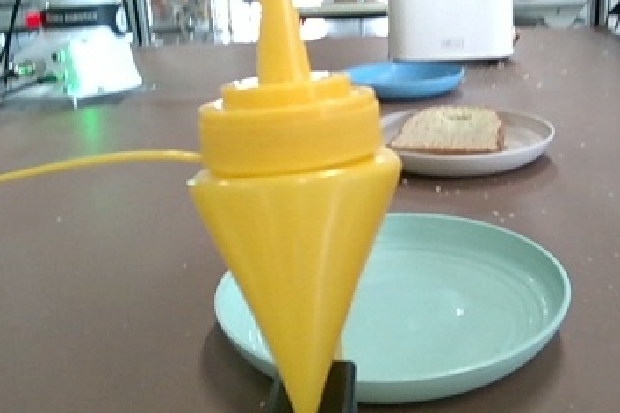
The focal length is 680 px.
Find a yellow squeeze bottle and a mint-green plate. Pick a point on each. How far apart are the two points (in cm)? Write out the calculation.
Yellow squeeze bottle: pixel (294, 187), depth ~ 13.0 cm
Mint-green plate: pixel (461, 299), depth ~ 40.3 cm
Difference in the image plane ~ 10.6 cm
Depth difference = 40.3 - 13.0 = 27.3 cm
Straight-line distance = sqrt(difference in the image plane**2 + depth difference**2) = sqrt(10.6**2 + 27.3**2) = 29.3 cm
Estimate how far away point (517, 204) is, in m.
0.565
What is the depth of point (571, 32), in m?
1.605
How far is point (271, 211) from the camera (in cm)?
13.0
